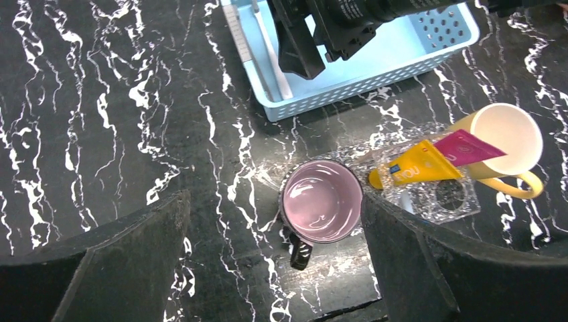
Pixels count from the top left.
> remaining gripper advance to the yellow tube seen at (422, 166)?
9.6 cm
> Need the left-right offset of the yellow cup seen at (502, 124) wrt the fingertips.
25.4 cm right
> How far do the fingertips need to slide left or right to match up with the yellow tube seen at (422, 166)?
14.3 cm right
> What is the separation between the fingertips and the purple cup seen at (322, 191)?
23.4 cm
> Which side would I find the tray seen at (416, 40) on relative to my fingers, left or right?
right
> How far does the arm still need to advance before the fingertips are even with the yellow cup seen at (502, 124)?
15.9 cm
